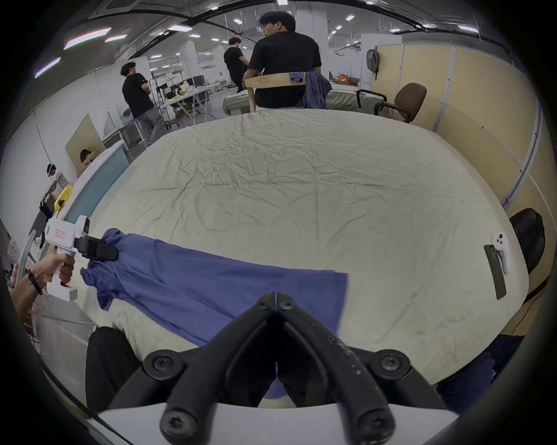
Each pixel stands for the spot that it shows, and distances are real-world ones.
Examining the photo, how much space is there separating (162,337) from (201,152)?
0.61m

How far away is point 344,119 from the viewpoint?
0.67m

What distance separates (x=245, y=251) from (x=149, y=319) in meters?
0.23

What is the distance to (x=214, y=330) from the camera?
18.4 cm

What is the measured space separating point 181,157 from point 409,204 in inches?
31.28

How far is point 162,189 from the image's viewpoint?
17.57 inches

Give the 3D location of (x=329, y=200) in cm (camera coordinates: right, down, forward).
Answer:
(10.8, -4.9, 33.9)

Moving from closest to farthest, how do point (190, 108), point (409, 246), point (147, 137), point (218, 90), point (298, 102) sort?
point (409, 246) → point (298, 102) → point (147, 137) → point (190, 108) → point (218, 90)

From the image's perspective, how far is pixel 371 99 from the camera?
1.15 metres

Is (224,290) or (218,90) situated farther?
(218,90)

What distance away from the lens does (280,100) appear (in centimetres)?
96.8

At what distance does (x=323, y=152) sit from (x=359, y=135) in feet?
0.78

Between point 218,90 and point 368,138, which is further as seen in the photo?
point 218,90

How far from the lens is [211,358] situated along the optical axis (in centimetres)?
4.5

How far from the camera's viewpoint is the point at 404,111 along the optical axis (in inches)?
30.88

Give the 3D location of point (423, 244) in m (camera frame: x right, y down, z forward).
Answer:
(0.290, 0.044, 0.245)

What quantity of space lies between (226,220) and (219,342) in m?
0.30

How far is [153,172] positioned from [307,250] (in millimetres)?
683

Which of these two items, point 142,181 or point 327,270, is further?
point 142,181

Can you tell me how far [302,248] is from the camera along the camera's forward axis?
0.909 ft

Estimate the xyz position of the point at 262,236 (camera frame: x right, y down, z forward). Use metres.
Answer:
(-0.029, 0.025, 0.300)

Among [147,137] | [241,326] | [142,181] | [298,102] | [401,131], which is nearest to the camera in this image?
[241,326]

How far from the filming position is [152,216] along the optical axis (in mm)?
372
